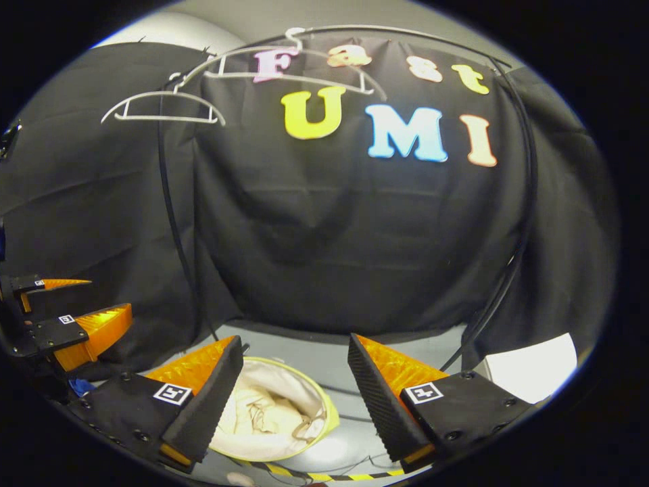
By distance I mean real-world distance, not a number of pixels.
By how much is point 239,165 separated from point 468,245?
3.641ft

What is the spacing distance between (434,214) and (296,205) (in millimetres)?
585

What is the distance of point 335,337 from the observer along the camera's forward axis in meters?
1.046

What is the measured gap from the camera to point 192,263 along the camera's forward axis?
35.75 inches

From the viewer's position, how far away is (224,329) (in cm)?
102.1

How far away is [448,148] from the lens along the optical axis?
0.733 m

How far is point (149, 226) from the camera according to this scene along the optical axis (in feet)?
2.211

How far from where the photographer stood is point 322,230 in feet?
2.900

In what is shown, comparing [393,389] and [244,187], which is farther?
[244,187]

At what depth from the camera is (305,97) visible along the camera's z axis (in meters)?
0.760

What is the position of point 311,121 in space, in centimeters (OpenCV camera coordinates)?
(-3.4, -59.0, 78.6)

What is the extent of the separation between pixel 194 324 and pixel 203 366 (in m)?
1.172

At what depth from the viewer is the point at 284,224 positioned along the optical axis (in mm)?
886

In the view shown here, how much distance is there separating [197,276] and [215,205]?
16.45 inches

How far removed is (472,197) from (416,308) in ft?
2.148

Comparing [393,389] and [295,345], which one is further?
[295,345]

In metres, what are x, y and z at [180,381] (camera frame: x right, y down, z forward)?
(-0.066, 0.077, 0.066)

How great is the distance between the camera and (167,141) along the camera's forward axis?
672mm

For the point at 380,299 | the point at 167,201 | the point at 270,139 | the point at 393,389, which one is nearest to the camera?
the point at 393,389

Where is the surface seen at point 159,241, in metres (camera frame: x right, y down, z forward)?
(-0.706, -0.013, 0.732)

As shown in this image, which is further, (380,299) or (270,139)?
(380,299)

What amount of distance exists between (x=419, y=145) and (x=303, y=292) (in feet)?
2.967

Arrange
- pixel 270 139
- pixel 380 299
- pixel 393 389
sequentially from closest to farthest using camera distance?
pixel 393 389, pixel 270 139, pixel 380 299
